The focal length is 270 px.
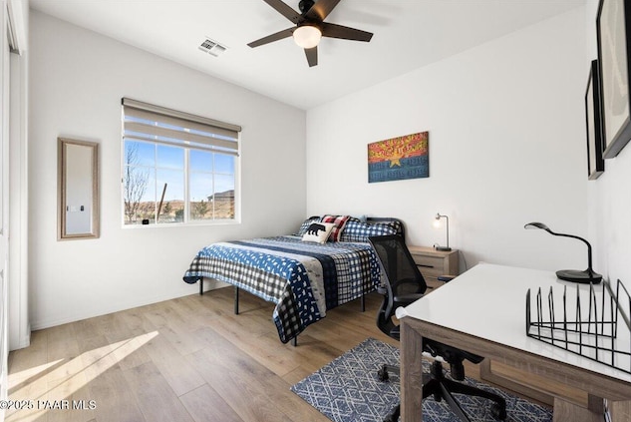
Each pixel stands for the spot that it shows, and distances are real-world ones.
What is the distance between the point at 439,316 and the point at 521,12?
10.1 feet

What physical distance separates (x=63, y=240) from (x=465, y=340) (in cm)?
337

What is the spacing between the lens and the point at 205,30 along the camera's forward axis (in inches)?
108

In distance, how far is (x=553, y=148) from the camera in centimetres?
259

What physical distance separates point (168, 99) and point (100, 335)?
261cm

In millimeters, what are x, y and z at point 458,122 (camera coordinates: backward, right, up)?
(-3180, 1672, 1040)

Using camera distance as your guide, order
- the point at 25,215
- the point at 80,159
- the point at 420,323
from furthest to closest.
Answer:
the point at 80,159 → the point at 25,215 → the point at 420,323

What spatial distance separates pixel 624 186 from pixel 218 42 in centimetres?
339

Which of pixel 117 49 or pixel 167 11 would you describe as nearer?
pixel 167 11

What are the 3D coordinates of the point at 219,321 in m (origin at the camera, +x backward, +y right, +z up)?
(-2.65, -0.93, -1.08)

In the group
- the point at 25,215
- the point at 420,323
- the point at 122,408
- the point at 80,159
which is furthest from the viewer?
the point at 80,159

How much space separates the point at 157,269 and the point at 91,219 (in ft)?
2.78

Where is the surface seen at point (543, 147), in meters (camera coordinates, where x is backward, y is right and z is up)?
(-2.64, 2.22, 0.62)

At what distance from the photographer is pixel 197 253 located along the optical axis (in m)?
3.46

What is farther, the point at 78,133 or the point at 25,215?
the point at 78,133

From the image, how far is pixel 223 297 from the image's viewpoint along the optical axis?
11.0 ft

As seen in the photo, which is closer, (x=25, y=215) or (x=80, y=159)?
(x=25, y=215)

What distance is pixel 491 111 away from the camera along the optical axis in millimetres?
2940

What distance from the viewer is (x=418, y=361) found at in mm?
1000

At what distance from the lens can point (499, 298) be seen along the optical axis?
1.15 metres

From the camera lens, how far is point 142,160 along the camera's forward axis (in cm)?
318

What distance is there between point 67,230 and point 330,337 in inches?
105

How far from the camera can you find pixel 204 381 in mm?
1744
